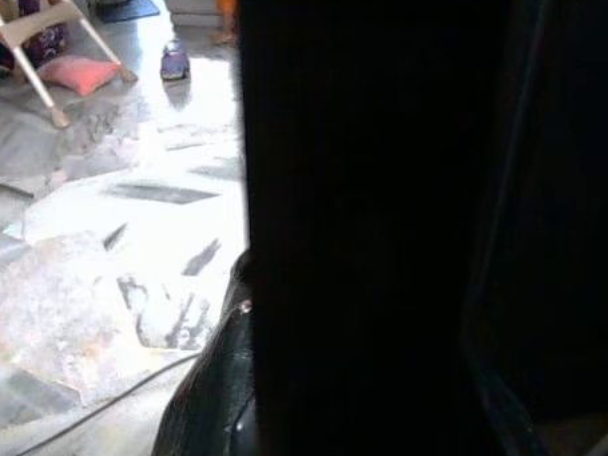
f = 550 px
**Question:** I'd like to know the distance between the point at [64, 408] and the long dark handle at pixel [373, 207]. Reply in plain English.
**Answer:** They're about 109.8 cm apart.

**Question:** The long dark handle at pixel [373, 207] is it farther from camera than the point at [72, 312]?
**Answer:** no

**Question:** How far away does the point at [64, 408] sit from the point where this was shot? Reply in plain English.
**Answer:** About 99.2 cm from the camera.

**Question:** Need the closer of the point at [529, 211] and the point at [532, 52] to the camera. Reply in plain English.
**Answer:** Pretty sure it's the point at [532, 52].

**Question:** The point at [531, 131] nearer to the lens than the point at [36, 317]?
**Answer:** yes

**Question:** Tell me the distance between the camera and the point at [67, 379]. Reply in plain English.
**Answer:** It's 104.9 cm away.

